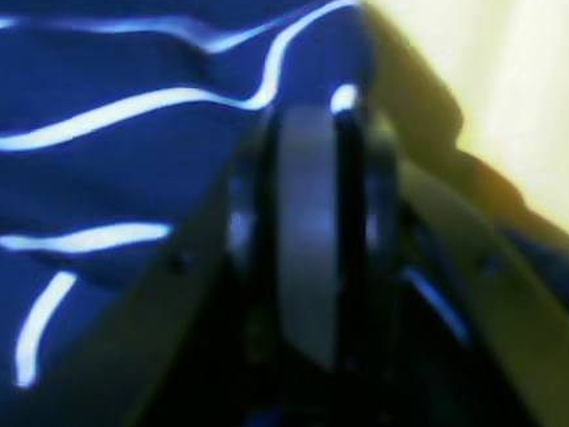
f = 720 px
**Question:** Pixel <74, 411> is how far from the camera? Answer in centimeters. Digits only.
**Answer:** 6.4

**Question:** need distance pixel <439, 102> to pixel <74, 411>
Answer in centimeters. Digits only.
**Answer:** 11.1

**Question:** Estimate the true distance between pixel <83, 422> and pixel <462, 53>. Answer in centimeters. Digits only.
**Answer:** 11.7

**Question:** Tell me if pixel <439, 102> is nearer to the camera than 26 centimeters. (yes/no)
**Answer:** yes

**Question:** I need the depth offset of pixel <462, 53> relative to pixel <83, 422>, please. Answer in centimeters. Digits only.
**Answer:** 9.0

